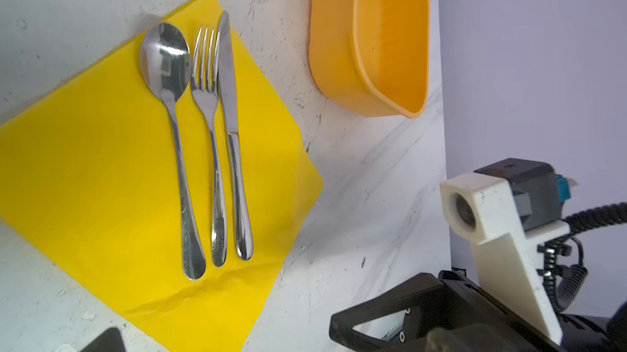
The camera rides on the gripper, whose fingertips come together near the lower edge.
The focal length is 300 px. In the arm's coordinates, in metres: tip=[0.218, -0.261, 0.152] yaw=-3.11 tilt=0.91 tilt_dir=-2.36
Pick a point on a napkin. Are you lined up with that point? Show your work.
Napkin: at (90, 171)
Going straight down, the gripper lands at: (132, 279)
Error right in the image ≈ -0.026 m
Error up in the image ≈ 0.062 m
Image right, in the arm's axes = (cos(yaw), sin(yaw)) = (cos(-3.11), sin(-3.11)) = (-1.000, -0.032)
Image up, in the arm's axes = (-sin(yaw), cos(yaw)) = (0.032, -1.000)
Move = error right * image right + error up * image up = -0.026 * (-1.000, -0.032) + 0.062 * (0.032, -1.000) = (0.028, -0.061) m
Target = tip + move = (0.218, -0.261) + (0.028, -0.061) = (0.246, -0.322) m
Distance to move = sqrt(0.028^2 + (-0.061)^2) = 0.067 m
Lined up (within 0.02 m)? 0.067 >= 0.02, so no
